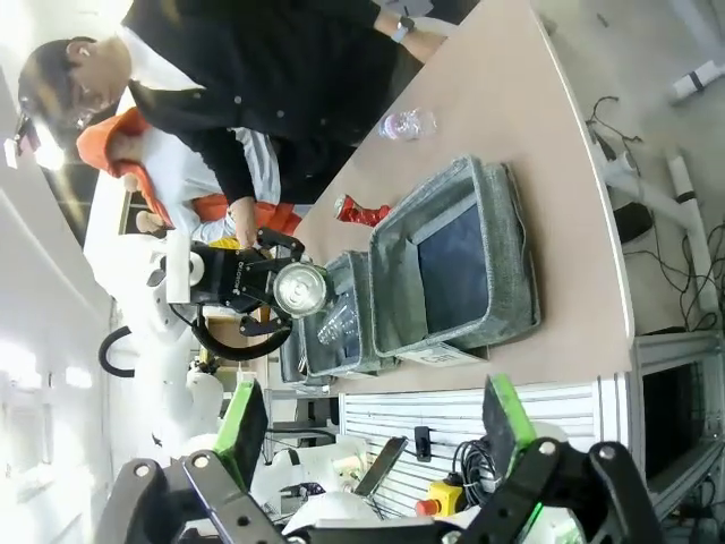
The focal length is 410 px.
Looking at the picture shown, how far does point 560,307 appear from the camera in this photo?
43.0 centimetres

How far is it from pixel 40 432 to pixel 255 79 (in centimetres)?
332.4

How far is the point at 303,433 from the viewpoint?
8.237ft

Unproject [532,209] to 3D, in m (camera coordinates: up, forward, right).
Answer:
(0.088, 0.473, 0.210)

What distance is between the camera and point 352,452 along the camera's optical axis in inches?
45.08

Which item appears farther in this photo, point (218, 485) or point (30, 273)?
point (30, 273)

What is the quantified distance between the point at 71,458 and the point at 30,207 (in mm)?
2417

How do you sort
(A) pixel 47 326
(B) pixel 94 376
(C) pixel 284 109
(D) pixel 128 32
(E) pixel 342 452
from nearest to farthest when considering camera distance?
(D) pixel 128 32, (C) pixel 284 109, (E) pixel 342 452, (A) pixel 47 326, (B) pixel 94 376

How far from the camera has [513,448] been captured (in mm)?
105

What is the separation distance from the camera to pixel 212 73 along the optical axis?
75.6cm

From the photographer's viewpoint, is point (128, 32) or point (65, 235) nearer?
point (128, 32)

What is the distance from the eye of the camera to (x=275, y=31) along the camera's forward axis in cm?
74.2

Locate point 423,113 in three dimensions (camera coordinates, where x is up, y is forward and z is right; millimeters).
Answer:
(286, 663, 103)

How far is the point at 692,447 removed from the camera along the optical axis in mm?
685

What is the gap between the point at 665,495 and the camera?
1.620 feet

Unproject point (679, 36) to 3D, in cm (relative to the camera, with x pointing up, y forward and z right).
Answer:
(75.0, 82.3, 97.4)

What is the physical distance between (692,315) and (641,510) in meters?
1.158

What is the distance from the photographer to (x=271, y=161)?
140.9 cm

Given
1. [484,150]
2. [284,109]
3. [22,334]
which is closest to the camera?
[484,150]

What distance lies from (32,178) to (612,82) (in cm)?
359.0

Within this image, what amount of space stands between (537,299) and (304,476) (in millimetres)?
932

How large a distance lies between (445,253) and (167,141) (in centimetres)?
118.0

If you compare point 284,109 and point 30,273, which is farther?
point 30,273
